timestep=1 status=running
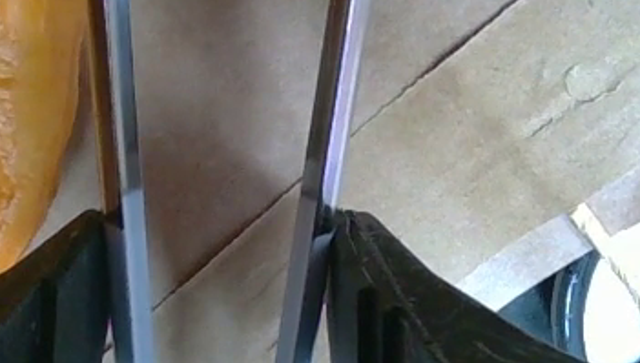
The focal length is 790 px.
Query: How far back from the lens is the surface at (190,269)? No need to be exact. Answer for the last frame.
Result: Approximately 20cm.
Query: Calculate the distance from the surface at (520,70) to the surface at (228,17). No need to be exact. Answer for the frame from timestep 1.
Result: Approximately 7cm.
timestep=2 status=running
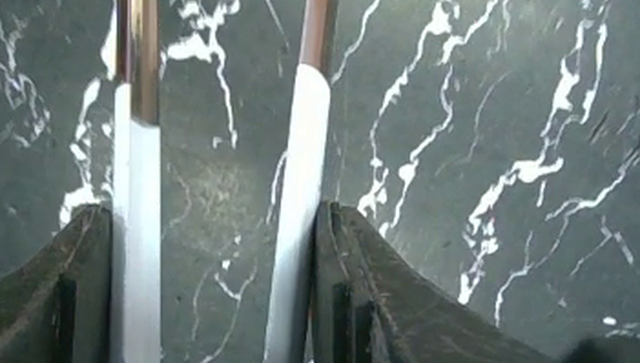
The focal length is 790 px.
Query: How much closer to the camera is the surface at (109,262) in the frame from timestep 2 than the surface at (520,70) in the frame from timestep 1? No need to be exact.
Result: 6cm.
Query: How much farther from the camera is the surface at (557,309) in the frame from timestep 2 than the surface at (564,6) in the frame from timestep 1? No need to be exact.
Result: 21cm.
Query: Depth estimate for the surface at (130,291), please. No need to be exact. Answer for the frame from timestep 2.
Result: Approximately 13cm.
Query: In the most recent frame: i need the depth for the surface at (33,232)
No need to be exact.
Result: Approximately 36cm.
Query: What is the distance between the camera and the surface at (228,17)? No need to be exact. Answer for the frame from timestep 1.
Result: Approximately 18cm.
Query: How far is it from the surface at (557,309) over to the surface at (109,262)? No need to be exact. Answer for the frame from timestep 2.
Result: Approximately 31cm.
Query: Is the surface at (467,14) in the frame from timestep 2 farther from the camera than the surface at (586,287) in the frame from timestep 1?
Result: Yes.
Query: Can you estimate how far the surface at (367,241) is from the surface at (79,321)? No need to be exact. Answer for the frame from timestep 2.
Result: Approximately 5cm.
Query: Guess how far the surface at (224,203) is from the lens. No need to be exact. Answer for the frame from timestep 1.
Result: Approximately 20cm.
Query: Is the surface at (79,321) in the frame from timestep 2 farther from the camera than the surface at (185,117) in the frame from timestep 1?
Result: No.
